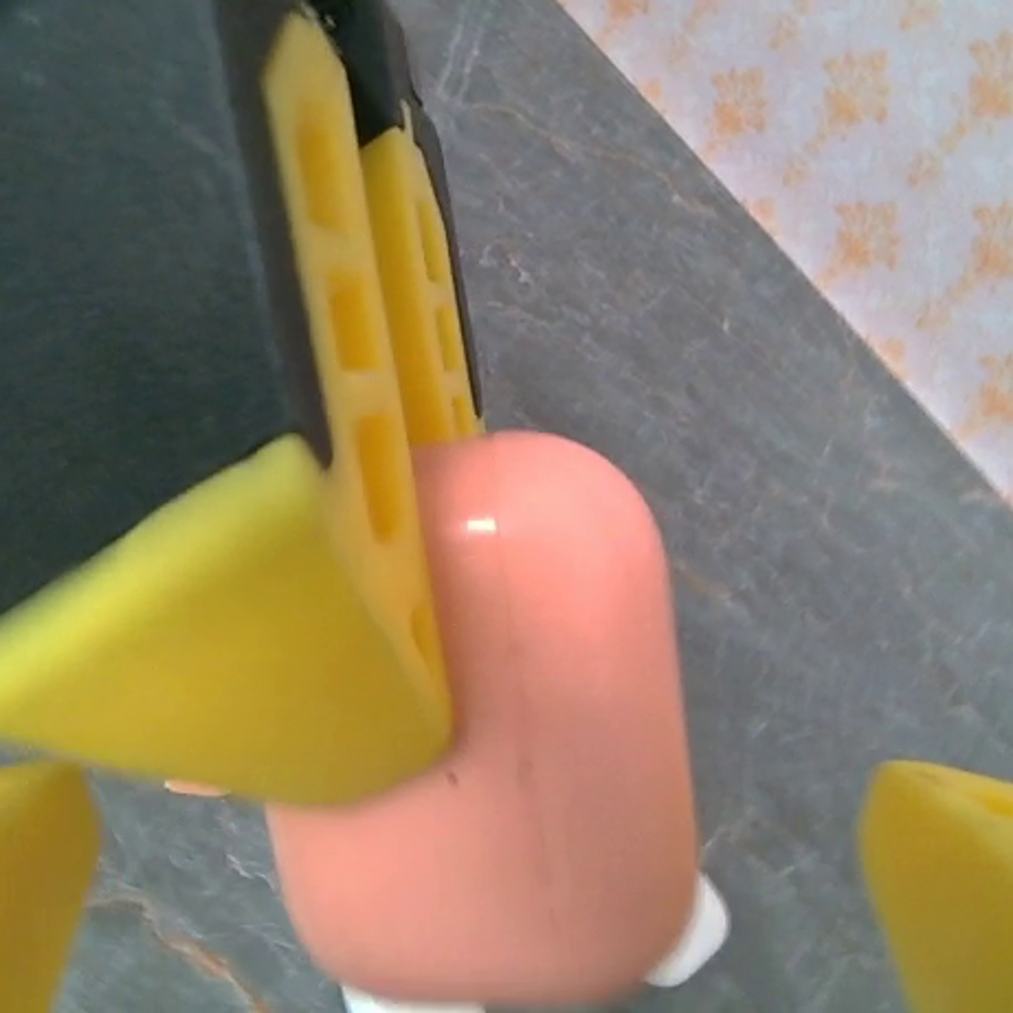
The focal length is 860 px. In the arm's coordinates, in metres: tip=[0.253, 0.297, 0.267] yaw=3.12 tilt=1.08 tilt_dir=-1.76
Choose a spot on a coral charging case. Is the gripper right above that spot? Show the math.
Coral charging case: at (532, 706)
Where the gripper would land: (480, 801)
Gap right in the image ≈ -0.001 m
Gap up in the image ≈ 0.003 m
Image right, in the arm's axes = (cos(yaw), sin(yaw)) = (cos(3.12), sin(3.12)) = (-1.000, 0.022)
Image up, in the arm's axes = (-sin(yaw), cos(yaw)) = (-0.022, -1.000)
Move = gap right × image right + gap up × image up = -0.001 × (-1.000, 0.022) + 0.003 × (-0.022, -1.000) = (0.001, -0.003) m
Goal = tip + move = (0.253, 0.297) + (0.001, -0.003) = (0.254, 0.294) m
Distance to move = √(0.001² + (-0.003)²) = 0.003 m
Lined up (within 0.02 m)? 0.003 < 0.02, so yes
